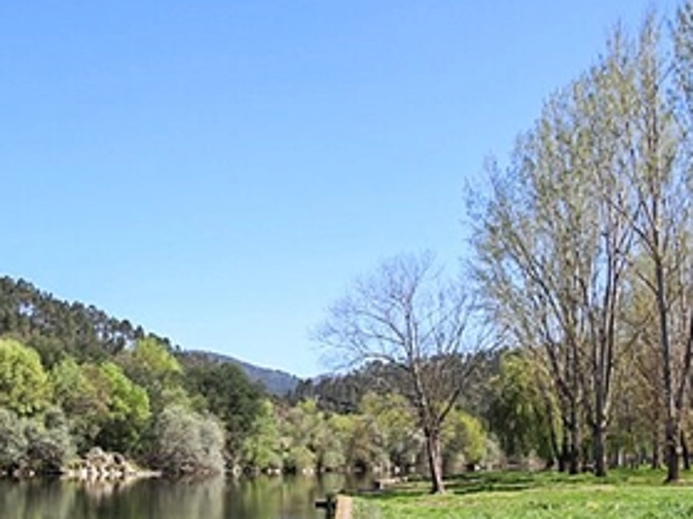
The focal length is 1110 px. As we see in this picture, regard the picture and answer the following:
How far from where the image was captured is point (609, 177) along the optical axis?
4315 centimetres

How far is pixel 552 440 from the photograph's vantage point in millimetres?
67486

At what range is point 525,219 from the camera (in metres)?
48.2

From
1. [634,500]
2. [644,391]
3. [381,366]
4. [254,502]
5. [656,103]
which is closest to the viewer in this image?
[634,500]

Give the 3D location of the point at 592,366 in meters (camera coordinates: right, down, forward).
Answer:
(10.36, 4.56, 49.37)

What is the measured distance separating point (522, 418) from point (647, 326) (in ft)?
52.0

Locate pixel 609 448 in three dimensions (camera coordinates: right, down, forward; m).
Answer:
(16.25, 11.80, 72.49)

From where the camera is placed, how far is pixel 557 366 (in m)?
52.2

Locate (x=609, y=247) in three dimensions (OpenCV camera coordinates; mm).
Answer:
(10131, -487, 45148)

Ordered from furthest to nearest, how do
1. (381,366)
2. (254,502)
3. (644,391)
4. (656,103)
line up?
(254,502) → (644,391) → (381,366) → (656,103)

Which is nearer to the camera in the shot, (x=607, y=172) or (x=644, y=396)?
(x=607, y=172)

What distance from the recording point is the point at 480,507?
3083 cm

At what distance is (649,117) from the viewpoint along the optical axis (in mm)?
41312

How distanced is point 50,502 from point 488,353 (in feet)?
87.6

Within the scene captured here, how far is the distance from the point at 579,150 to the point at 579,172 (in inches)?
35.6

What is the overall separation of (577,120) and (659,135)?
394 centimetres

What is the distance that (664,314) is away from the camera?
40112 millimetres

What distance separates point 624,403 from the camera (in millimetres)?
64939

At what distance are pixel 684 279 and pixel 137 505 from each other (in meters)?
32.5

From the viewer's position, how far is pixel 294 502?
71.6 m

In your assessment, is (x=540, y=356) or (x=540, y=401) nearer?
(x=540, y=356)

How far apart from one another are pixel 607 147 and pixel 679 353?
1682 cm

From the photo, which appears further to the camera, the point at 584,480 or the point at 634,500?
the point at 584,480
